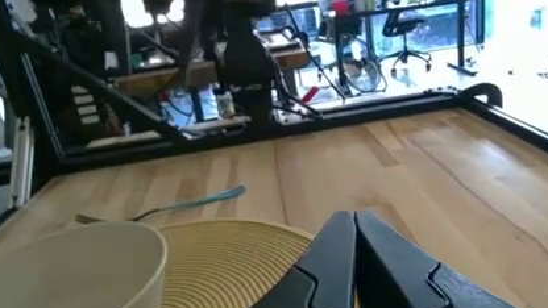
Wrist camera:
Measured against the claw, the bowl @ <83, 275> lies left.
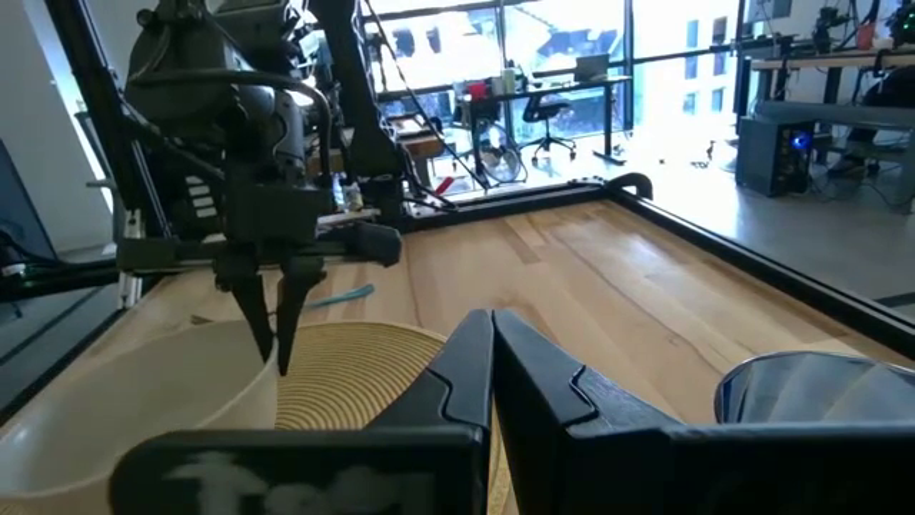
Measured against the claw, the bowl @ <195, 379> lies left.
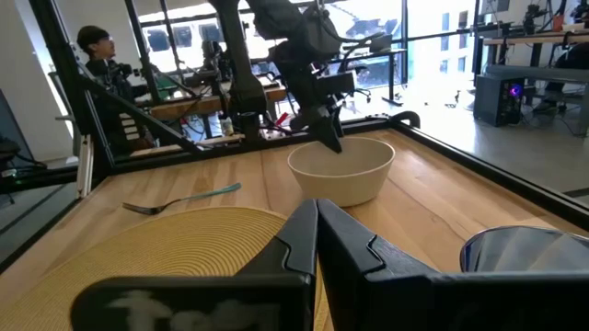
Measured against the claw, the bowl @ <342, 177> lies right.
